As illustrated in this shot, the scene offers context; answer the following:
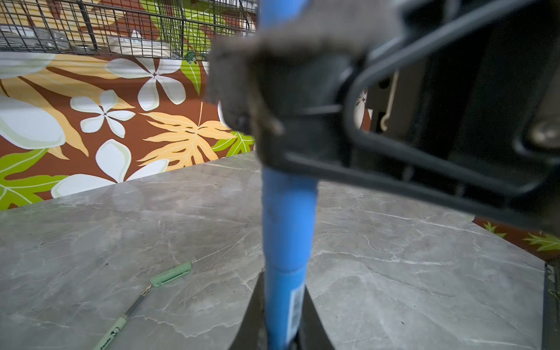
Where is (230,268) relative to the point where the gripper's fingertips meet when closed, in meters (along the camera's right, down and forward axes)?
(-0.081, 0.102, 0.241)

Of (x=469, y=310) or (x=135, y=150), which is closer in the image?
(x=469, y=310)

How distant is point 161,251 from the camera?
34.6cm

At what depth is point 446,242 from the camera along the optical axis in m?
0.441

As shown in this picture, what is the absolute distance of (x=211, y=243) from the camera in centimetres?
37.2

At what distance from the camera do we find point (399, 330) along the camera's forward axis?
0.289m

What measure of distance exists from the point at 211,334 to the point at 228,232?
0.164 metres

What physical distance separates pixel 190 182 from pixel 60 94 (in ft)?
0.911

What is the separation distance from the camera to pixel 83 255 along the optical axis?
325mm

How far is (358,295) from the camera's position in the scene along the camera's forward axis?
0.323 m

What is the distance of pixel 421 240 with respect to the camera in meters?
0.439

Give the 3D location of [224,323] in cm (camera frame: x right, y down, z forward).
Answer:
(-7.5, 19.5, 27.1)

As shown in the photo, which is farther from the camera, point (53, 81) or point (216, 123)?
point (216, 123)

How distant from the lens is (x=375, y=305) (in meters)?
0.313

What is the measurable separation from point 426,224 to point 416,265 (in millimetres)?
145

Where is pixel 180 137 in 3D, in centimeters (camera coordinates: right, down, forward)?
(-26.4, -8.9, 53.0)

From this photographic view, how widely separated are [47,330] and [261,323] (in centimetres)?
36.0

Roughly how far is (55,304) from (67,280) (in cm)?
3.3

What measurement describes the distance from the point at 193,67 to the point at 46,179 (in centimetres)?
37.5

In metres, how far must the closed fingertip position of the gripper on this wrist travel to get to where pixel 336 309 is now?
0.269

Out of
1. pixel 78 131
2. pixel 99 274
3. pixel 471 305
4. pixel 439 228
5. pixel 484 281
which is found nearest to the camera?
pixel 99 274

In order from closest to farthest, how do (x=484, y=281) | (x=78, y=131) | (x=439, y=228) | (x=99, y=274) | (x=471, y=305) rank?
(x=99, y=274) < (x=471, y=305) < (x=484, y=281) < (x=78, y=131) < (x=439, y=228)

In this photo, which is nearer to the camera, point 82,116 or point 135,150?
point 82,116

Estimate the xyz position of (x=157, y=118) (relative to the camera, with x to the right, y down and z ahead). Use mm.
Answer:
(-294, -124, 478)

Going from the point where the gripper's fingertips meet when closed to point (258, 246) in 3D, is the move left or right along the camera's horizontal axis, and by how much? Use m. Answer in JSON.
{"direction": "left", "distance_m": 0.039}

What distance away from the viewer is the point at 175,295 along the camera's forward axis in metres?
0.293

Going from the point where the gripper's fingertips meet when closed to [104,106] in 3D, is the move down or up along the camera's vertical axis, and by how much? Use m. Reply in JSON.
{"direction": "up", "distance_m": 0.180}
